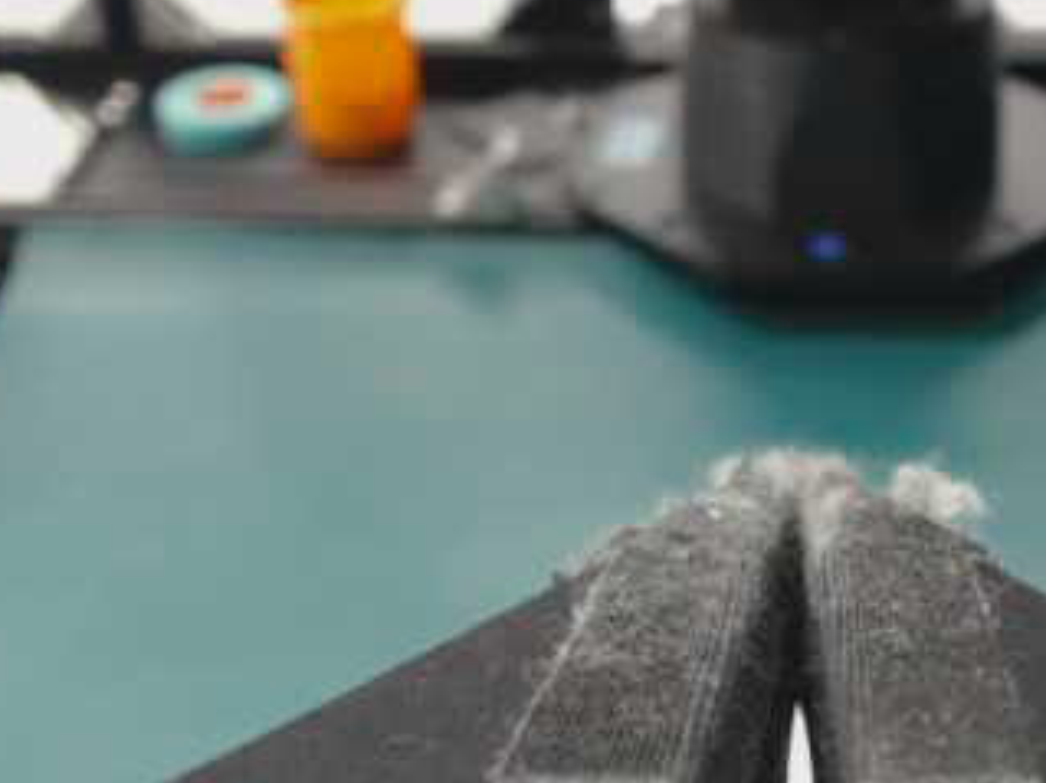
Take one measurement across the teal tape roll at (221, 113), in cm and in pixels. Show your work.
Actual span ≈ 5.5 cm
Edge pixels: (152, 111), (286, 111)
Apparent span = 286 − 152 = 134 px
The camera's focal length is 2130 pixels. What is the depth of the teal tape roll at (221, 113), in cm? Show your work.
Distance = focal length × actual span / apparent span = 2130 × 5.5 / 134 = 87.4 cm
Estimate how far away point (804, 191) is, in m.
0.786
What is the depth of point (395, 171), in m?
0.870
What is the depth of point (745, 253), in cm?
78.1
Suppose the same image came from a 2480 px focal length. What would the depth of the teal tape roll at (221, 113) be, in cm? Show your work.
Distance = focal length × actual span / apparent span = 2480 × 5.5 / 134 = 101.8 cm
